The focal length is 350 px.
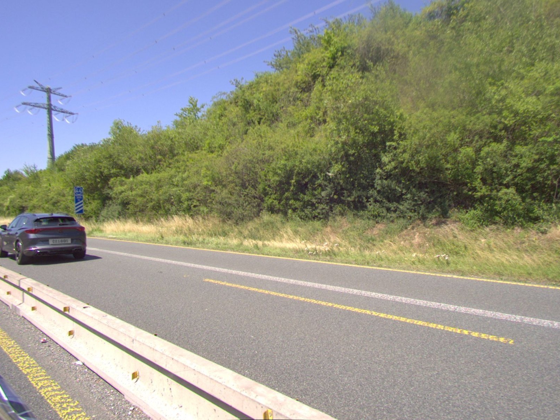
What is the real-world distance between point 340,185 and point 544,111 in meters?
6.86

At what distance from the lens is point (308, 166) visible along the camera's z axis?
1403cm

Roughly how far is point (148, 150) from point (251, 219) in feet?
42.7

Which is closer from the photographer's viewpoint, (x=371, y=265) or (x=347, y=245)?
(x=371, y=265)

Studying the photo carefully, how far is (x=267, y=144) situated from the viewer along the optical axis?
57.2 ft

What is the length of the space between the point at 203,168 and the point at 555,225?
17.3 metres

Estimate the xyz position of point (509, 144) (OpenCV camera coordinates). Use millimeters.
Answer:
(7021, -1962, 10858)

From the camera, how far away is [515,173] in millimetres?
10585

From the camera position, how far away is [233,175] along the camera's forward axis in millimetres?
17981

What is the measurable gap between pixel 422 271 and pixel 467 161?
191 inches

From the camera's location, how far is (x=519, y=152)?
10.2 metres

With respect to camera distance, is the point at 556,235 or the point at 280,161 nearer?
the point at 556,235

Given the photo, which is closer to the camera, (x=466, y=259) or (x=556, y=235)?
(x=466, y=259)

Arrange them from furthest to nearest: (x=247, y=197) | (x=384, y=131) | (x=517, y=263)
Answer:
1. (x=247, y=197)
2. (x=384, y=131)
3. (x=517, y=263)

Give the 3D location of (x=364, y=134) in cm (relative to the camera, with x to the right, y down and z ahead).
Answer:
(325, -283, 1352)

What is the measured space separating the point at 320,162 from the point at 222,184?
8911 mm

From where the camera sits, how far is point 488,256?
29.9ft

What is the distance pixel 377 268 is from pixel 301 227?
6506 mm

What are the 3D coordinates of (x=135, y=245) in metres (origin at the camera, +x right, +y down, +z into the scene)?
(-6.82, 1.64, 16.37)

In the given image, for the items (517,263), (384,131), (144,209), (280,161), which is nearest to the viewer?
(517,263)

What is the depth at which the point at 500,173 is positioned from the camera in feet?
36.0

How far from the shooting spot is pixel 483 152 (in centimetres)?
1033

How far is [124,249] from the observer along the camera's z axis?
48.0 ft
